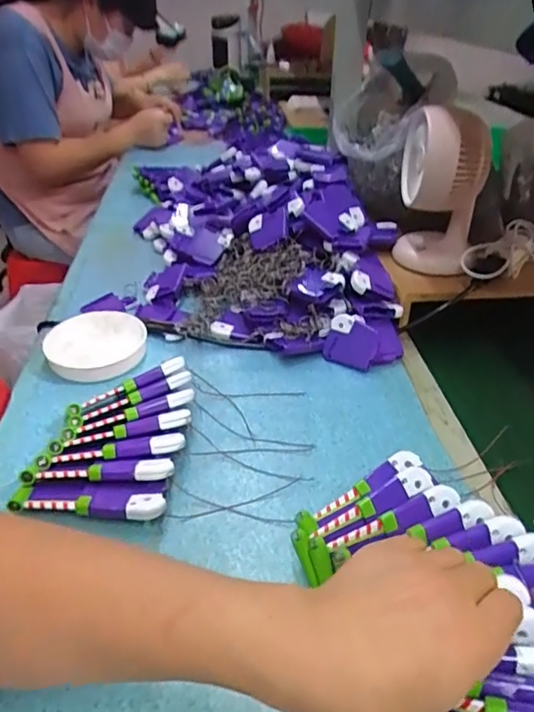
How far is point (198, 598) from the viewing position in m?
0.25

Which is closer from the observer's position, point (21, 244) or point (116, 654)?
point (116, 654)

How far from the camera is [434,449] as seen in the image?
0.50 metres

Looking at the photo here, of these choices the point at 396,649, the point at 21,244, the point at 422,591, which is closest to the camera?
the point at 396,649

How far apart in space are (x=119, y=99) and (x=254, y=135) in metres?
0.42

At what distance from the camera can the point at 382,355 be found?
0.60 metres

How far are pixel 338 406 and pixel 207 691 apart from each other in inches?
11.35

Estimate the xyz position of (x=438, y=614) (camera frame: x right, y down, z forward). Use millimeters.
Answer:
(78, 118, 250)

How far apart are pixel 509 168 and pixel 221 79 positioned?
1.66 metres

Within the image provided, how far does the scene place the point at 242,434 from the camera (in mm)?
516

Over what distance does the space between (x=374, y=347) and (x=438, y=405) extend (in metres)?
0.09

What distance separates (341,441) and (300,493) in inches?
2.99

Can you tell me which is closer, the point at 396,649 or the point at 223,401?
the point at 396,649

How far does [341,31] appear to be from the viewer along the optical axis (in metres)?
0.87

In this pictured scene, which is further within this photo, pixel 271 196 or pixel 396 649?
pixel 271 196

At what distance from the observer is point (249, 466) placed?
1.582ft

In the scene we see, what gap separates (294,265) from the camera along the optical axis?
2.149 feet

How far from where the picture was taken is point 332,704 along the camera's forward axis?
0.23 meters

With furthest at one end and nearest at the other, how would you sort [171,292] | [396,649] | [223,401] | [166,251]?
[166,251] → [171,292] → [223,401] → [396,649]

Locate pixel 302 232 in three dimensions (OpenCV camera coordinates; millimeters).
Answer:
(45, -157, 692)

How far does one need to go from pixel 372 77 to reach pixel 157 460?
0.67 m

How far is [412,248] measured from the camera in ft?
2.24

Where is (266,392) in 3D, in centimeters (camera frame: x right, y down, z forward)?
(0.0, 3.8, 56.9)
